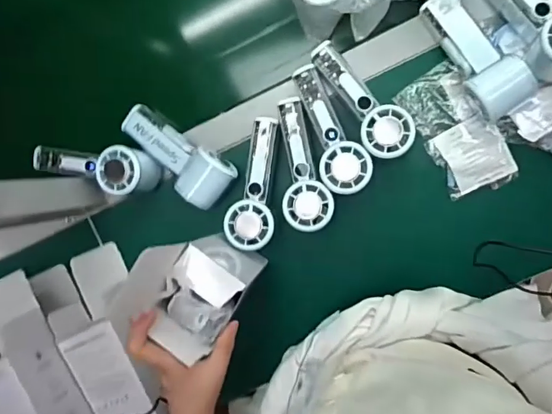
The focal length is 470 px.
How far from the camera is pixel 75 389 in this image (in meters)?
0.56

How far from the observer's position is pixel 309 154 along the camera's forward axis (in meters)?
0.55

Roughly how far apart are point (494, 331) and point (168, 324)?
0.32m

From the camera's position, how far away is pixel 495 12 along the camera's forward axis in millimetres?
528

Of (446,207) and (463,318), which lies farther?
(446,207)

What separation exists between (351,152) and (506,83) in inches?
7.00

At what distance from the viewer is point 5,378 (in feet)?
1.66

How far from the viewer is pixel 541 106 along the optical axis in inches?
20.51

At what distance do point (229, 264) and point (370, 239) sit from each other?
18.9 centimetres

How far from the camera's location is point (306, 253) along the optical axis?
60.5cm

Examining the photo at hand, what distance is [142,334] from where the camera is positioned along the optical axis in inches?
16.21

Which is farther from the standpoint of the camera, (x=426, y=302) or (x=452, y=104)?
(x=452, y=104)

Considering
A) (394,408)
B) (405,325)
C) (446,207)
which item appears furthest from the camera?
(446,207)

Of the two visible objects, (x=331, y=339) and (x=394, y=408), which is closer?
(x=394, y=408)

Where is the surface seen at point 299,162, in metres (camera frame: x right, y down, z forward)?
(0.028, -0.052, 0.544)

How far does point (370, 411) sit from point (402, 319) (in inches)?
6.72

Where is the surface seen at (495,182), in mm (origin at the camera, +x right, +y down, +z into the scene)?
(259, -28, 548)

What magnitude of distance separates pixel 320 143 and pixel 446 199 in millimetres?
175

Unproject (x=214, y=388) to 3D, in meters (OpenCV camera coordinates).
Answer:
(-0.056, 0.167, 0.437)

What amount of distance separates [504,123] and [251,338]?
1.316 ft

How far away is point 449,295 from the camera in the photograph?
19.26 inches

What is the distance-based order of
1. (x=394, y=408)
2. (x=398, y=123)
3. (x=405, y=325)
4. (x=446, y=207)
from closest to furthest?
(x=394, y=408)
(x=405, y=325)
(x=398, y=123)
(x=446, y=207)

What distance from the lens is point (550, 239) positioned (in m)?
0.56
